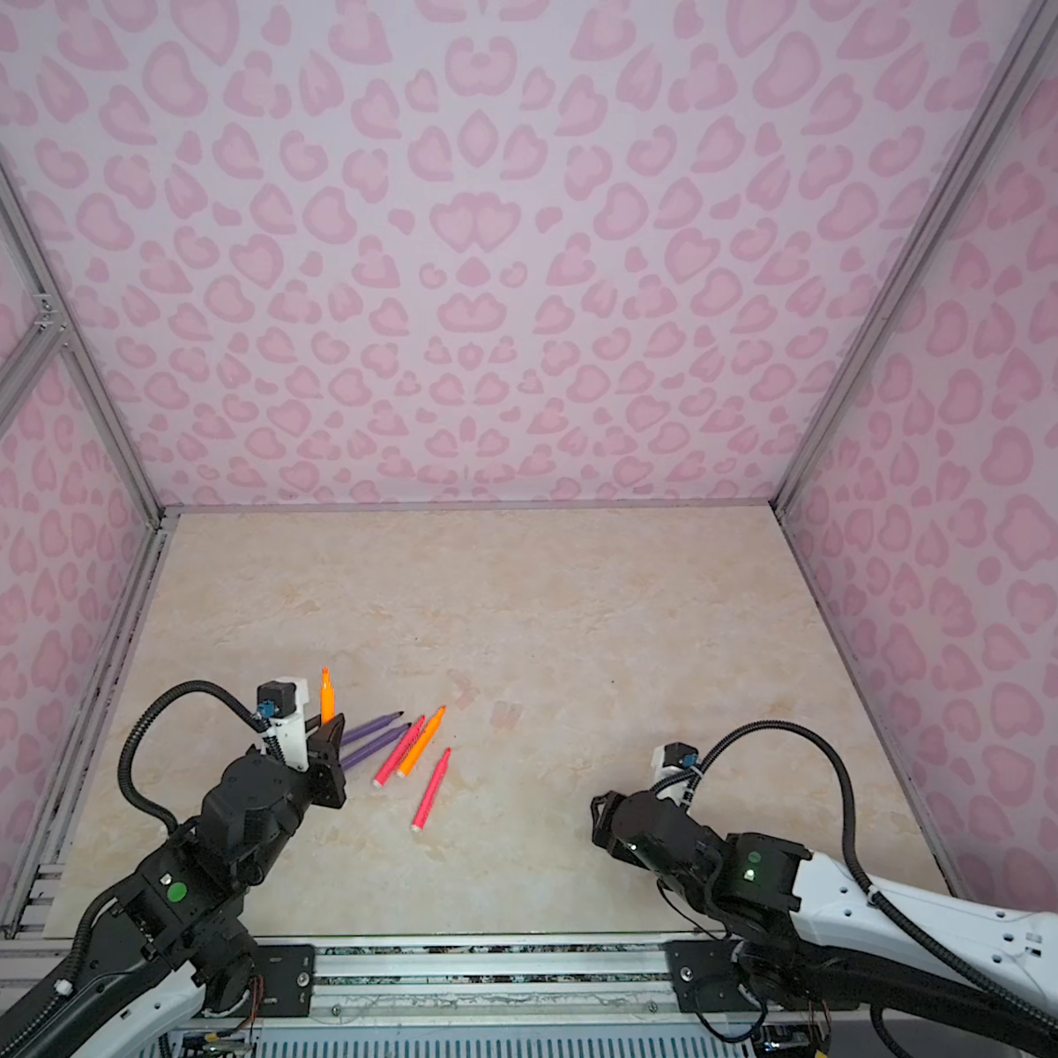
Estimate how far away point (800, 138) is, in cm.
81.3
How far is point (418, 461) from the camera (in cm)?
119.2
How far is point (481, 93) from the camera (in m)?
0.783
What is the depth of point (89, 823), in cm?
87.2
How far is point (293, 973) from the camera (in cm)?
75.3
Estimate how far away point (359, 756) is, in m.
0.916
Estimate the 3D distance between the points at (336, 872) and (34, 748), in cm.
46.8
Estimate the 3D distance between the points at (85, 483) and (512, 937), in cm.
90.9
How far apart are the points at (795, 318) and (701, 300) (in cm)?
15.0
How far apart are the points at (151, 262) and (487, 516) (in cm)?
66.6
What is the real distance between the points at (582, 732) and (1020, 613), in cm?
54.3
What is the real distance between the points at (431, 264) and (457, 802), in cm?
74.5
